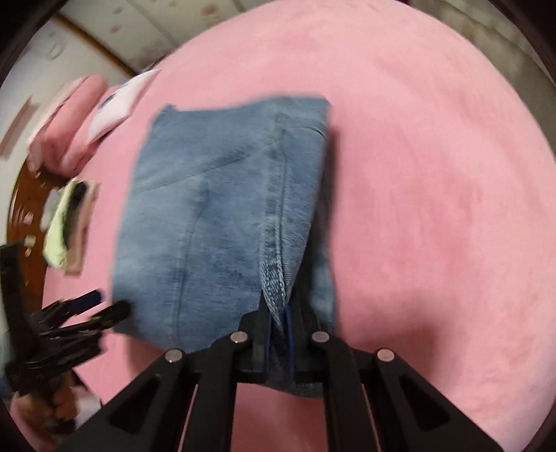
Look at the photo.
Which is farther from the spot the photo was taken from, the spot at (311, 245) or the spot at (174, 167)?
(A) the spot at (311, 245) (B) the spot at (174, 167)
(B) the spot at (174, 167)

More than 20 cm between the camera and the spot at (348, 329)?
(A) Yes (B) No
(B) No

The spot at (214, 195) is how far from the camera?
(A) 70.3 cm (B) 16.0 cm (C) 147.3 cm (D) 33.6 cm
(B) 16.0 cm

Find the distance between the spot at (214, 195) and the spot at (311, 245).
(A) 8.4 cm (B) 13.8 cm
(A) 8.4 cm

